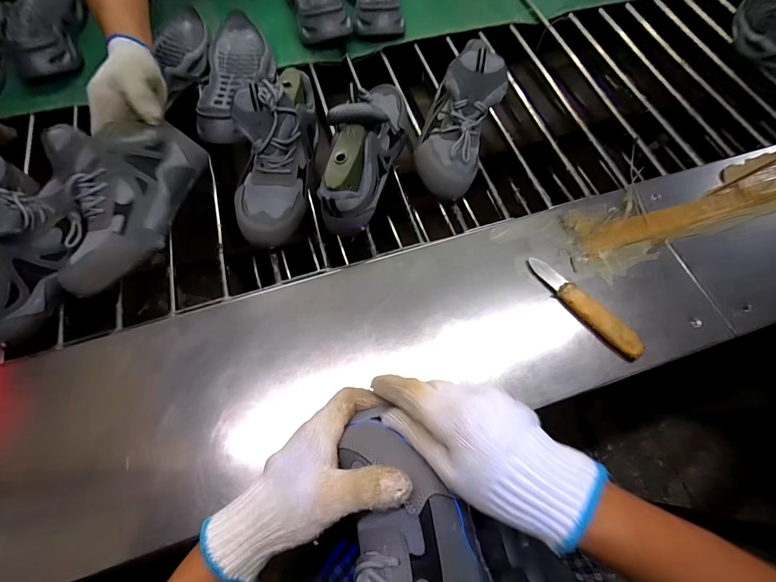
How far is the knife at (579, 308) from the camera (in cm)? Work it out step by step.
Edge pixels: (527, 259), (642, 355)
Actual size across the line of sight ≈ 18.4 cm
Size in pixels = √((642 − 527)² + (355 − 259)²) = 150 px
Focal length ≈ 340 px
Distance from the camera = focal length × actual size ÷ size in pixels = 340 × 18.4 ÷ 150 = 41.7 cm
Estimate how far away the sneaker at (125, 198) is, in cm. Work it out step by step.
Edge pixels: (104, 127), (104, 289)
Actual size across the line of sight ≈ 20.3 cm
Size in pixels = 289 − 127 = 162 px
Distance from the camera = focal length × actual size ÷ size in pixels = 340 × 20.3 ÷ 162 = 42.6 cm
